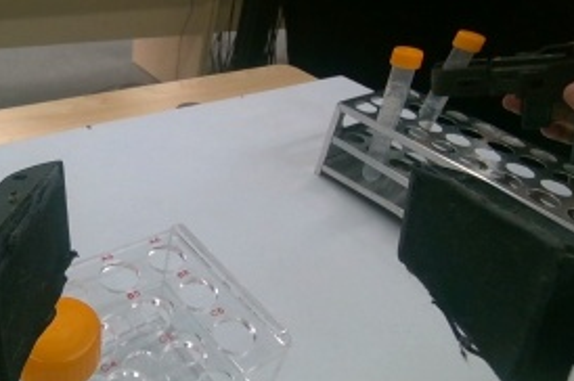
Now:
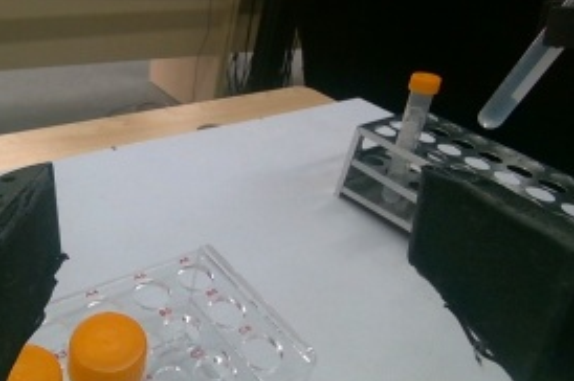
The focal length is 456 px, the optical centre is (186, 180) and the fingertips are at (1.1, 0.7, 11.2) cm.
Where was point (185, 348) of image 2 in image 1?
[155, 332]
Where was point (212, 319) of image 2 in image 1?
[183, 301]
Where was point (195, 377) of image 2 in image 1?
[167, 362]
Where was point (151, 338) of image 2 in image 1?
[118, 322]
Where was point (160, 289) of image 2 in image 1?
[128, 271]
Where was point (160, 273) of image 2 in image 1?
[130, 254]
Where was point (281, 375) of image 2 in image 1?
[255, 358]
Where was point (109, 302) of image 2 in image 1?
[76, 286]
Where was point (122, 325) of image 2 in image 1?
[73, 311]
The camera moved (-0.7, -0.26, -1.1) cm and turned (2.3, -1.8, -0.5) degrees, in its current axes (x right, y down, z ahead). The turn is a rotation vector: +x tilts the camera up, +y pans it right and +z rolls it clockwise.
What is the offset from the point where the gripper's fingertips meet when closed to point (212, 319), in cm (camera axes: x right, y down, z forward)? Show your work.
Match in image 1: (183, 301)
Lens distortion: small
Corrected for the turn = (183, 301) rotated by (-2.3, 1.8, 0.5) degrees = (196, 321)
Disparity in x = 196 − 212 = -16 px
Pixels from centre = 196 − 186 = 10 px
Depth = (focal length × move right − pixels from centre × move ahead) ÷ disparity = (456 × (-0.7) − 10 × (-1.1)) ÷ (-16) = (-319.2 − (-11)) ÷ (-16) = -308.2 ÷ (-16) = 19.3 cm
Right of the camera = (x − centre x) × depth ÷ focal length = (212 − 186) × 19.3 ÷ 456 = 1.1 cm
Down from the camera = (y − centre y) × depth ÷ focal length = (319 − 180) × 19.3 ÷ 456 = 5.9 cm
From the fingertips = (right, down, depth) − fingertips = (1.1, 5.9, 19.3) − (1.1, 0.7, 11.2) = (0.0, 5.2, 8.1) cm
Would the fingertips close on that exact spot? no
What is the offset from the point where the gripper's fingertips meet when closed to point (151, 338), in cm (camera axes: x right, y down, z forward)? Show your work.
Match in image 1: (118, 322)
Lens distortion: small
Corrected for the turn = (118, 322) rotated by (-2.3, 1.8, 0.5) degrees = (130, 341)
Disparity in x = 130 − 151 = -21 px
Pixels from centre = 130 − 186 = -56 px
Depth = (focal length × move right − pixels from centre × move ahead) ÷ disparity = (456 × (-0.7) − (-56) × (-1.1)) ÷ (-21) = (-319.2 − 61.6) ÷ (-21) = -380.8 ÷ (-21) = 18.1 cm
Right of the camera = (x − centre x) × depth ÷ focal length = (151 − 186) × 18.1 ÷ 456 = -1.4 cm
Down from the camera = (y − centre y) × depth ÷ focal length = (338 − 180) × 18.1 ÷ 456 = 6.3 cm
From the fingertips = (right, down, depth) − fingertips = (-1.4, 6.3, 18.1) − (1.1, 0.7, 11.2) = (-2.5, 5.6, 6.9) cm
Would the fingertips close on that exact spot? no
